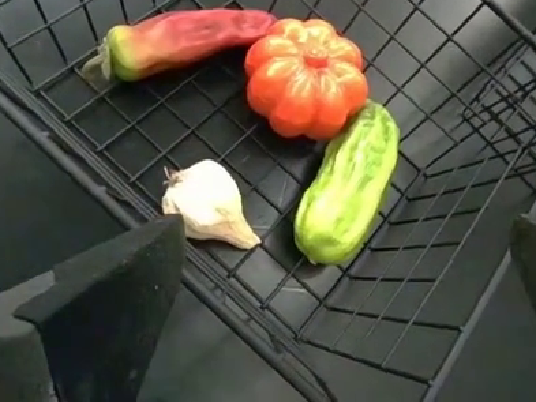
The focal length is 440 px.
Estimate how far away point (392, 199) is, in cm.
32.5
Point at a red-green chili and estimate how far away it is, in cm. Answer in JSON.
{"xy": [182, 34], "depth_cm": 27.9}
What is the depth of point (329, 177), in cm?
26.8
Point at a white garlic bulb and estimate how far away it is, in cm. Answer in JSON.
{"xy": [206, 201], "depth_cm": 24.5}
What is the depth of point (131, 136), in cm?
28.6
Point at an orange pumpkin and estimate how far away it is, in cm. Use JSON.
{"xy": [304, 76], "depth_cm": 26.6}
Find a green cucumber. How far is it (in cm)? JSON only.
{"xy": [347, 184], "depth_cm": 26.2}
